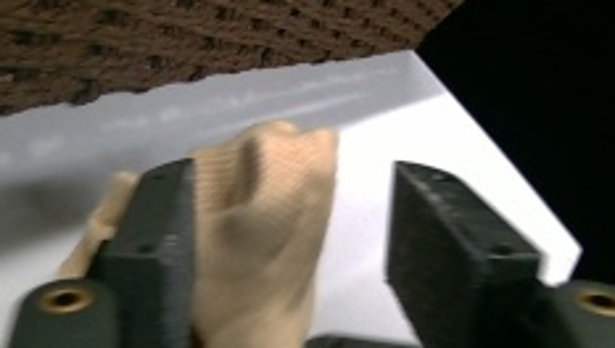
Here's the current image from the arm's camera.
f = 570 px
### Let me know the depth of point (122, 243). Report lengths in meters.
0.075 meters

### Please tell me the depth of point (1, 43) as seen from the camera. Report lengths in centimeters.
13.1 centimeters

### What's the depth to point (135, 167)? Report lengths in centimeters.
17.6 centimeters

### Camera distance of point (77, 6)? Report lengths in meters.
0.142 meters

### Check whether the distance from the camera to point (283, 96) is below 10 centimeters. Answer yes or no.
no

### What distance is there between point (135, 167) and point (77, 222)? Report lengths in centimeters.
3.2 centimeters

